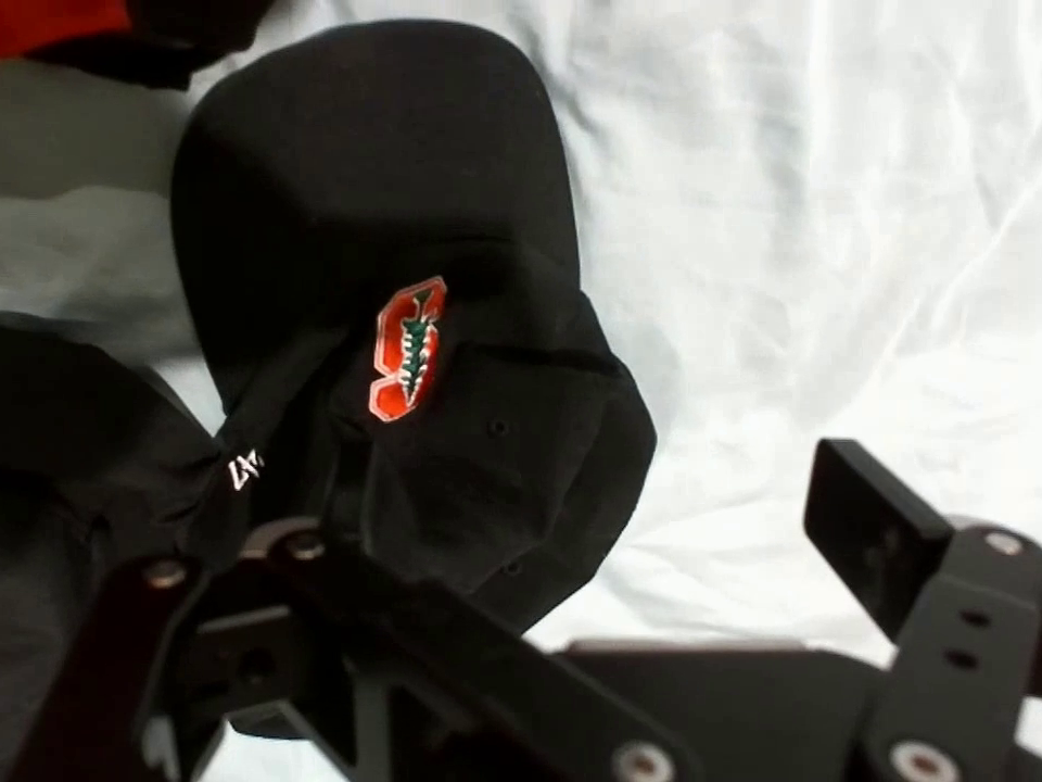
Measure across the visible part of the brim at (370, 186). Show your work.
True size: about 14.7 cm
Edges: (176, 254), (555, 122)
Apparent size = sqrt((555 - 176)^2 + (254 - 122)^2) = 401 px
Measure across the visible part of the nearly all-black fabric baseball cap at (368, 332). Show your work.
True size: about 15.7 cm
Edges: (201, 346), (595, 315)
Apparent size = sqrt((595 - 201)^2 + (346 - 315)^2) = 395 px
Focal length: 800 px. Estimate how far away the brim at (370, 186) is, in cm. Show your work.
Distance from the camera = focal length * true size / apparent size = 800 * 14.7 / 401 = 29.3 cm
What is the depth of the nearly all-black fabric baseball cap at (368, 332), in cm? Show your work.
Distance from the camera = focal length * true size / apparent size = 800 * 15.7 / 395 = 31.8 cm
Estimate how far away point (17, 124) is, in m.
0.246
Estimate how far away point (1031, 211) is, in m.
0.396
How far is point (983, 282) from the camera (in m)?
0.408
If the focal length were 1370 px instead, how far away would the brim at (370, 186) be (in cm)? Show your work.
Distance from the camera = focal length * true size / apparent size = 1370 * 14.7 / 401 = 50.2 cm
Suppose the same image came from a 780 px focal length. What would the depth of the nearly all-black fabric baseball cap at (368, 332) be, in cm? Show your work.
Distance from the camera = focal length * true size / apparent size = 780 * 15.7 / 395 = 31.0 cm
